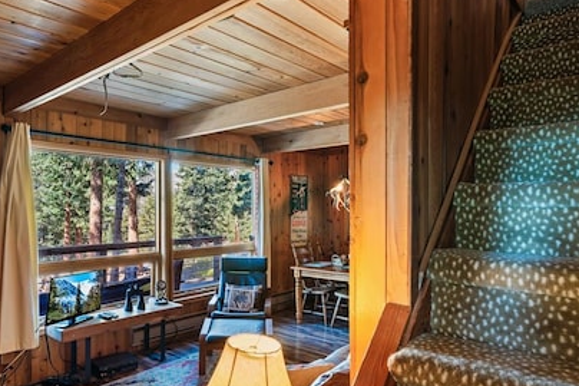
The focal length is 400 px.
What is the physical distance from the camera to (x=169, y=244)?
13.9ft

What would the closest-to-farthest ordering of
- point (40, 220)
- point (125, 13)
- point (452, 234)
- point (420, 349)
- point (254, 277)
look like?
point (420, 349)
point (452, 234)
point (125, 13)
point (40, 220)
point (254, 277)

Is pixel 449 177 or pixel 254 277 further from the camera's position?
pixel 254 277

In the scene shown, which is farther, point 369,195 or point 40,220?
point 40,220

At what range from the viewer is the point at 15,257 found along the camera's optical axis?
9.53 ft

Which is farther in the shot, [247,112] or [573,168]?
[247,112]

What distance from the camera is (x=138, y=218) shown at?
4039 millimetres

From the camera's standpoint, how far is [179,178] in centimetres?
444

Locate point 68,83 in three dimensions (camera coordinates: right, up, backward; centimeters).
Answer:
(-129, 63, -222)

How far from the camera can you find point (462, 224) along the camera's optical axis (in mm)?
1318

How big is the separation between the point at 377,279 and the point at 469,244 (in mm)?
407

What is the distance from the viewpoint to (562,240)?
1.20 meters

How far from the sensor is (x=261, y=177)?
5.47 m

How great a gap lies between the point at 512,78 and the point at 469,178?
0.61m

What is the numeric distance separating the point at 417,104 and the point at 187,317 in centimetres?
410

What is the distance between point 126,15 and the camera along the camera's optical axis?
5.85 ft

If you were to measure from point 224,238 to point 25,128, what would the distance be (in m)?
2.65

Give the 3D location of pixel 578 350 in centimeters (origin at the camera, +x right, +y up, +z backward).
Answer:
(63, -35, -97)

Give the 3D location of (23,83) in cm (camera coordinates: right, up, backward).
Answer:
(-188, 77, -266)

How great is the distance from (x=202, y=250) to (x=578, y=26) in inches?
153

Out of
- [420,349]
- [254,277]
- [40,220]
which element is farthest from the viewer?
[254,277]

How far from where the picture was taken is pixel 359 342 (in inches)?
42.9

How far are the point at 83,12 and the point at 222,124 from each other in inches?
79.0
